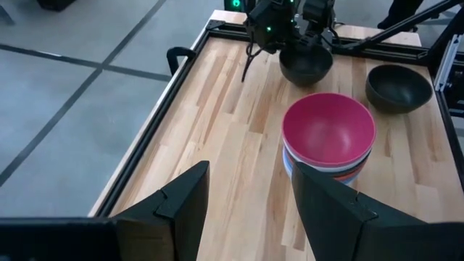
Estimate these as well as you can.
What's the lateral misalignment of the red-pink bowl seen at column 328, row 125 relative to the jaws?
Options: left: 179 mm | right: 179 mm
right: 179 mm
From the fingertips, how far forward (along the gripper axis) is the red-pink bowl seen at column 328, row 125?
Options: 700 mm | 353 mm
353 mm
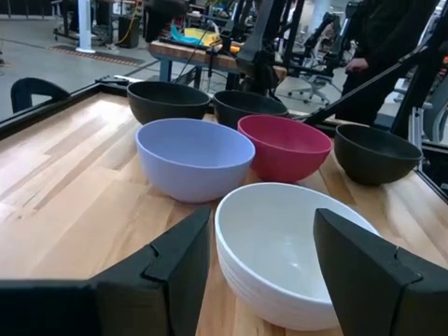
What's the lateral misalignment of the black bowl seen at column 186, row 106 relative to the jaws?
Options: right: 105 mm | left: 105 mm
left: 105 mm
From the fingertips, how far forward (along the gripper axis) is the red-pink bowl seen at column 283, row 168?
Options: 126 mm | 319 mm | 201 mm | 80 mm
319 mm
